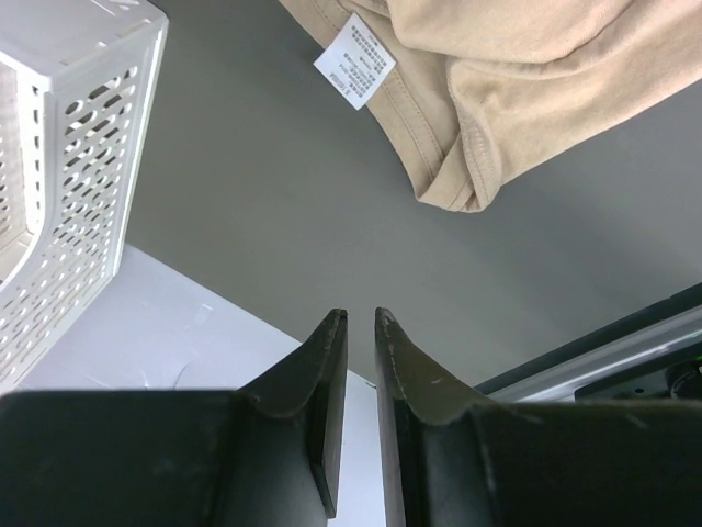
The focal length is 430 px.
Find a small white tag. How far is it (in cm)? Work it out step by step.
Position in the image: (357, 63)
Opposite edges: (332, 85), (378, 39)
Size in the image = √((378 − 332)² + (85 − 39)²) = 65 px
True size ≈ 3.1 cm
Distance = focal length × true size ÷ size in the image = 430 × 3.1 ÷ 65 = 20.5 cm
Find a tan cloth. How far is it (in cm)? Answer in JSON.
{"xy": [500, 82], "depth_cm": 19.8}
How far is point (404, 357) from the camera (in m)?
0.098
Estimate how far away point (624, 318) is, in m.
0.294
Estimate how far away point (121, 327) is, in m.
0.395
